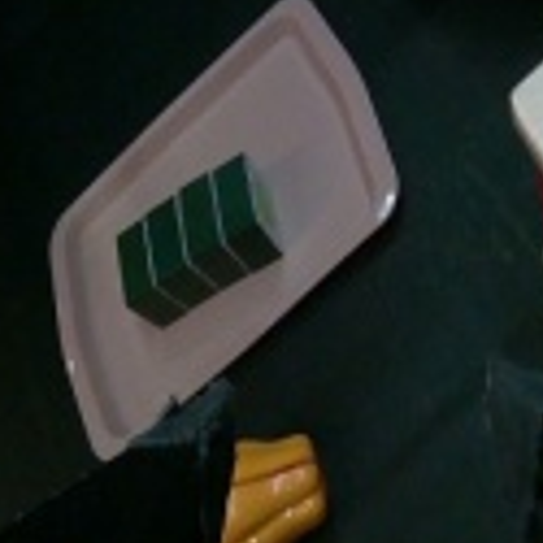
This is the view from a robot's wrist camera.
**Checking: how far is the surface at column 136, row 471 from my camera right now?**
10.6 cm.

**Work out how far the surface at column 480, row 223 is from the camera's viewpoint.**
37.0 cm.

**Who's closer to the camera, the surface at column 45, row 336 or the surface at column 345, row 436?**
The surface at column 345, row 436.

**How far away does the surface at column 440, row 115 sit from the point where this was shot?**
40.3 cm.

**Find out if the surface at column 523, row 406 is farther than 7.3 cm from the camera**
Yes.

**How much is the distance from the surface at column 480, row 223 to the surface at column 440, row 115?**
6.1 cm.

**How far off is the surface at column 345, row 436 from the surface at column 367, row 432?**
1.3 cm.

